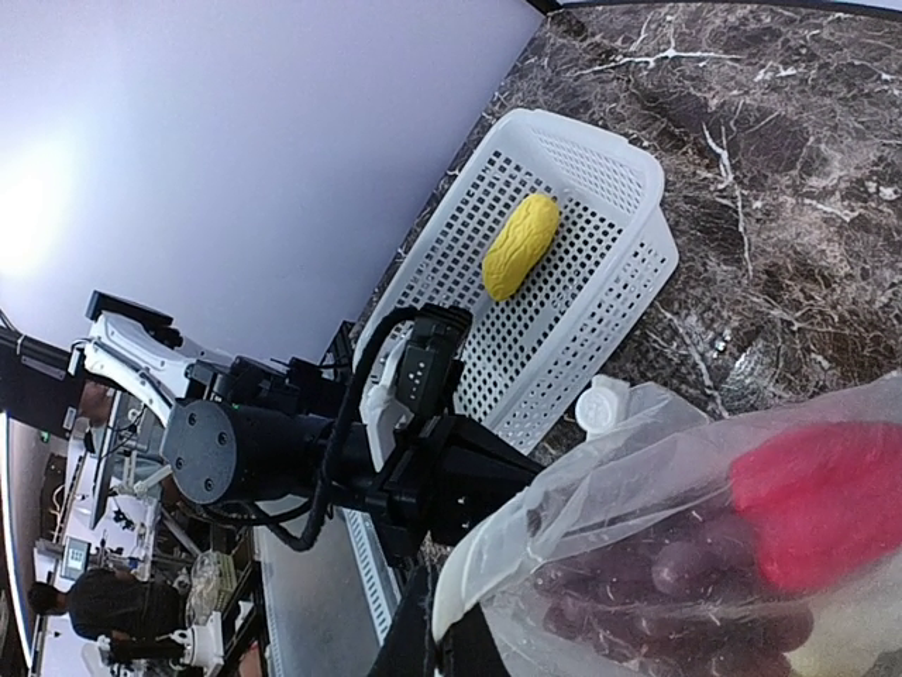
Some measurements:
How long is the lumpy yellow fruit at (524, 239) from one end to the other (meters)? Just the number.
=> 0.115
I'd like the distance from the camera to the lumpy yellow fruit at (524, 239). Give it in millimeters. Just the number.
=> 463
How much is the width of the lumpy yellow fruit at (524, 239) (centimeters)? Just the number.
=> 4.7
